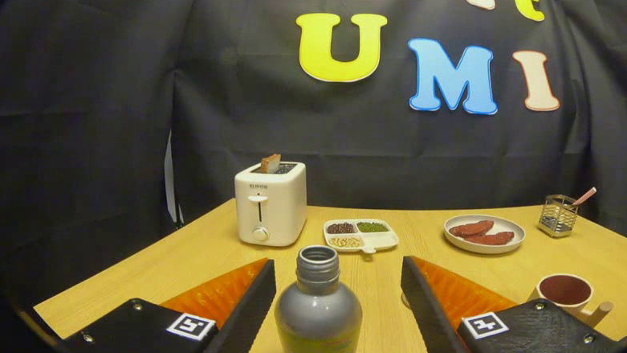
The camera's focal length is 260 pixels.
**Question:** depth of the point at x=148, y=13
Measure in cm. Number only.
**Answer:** 57.7

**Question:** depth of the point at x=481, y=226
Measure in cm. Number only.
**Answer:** 49.1

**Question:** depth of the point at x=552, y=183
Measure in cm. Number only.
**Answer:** 69.3

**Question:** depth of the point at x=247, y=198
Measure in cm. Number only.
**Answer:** 48.7

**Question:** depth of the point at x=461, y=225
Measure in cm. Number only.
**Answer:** 51.5

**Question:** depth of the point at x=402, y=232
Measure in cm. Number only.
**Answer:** 55.8

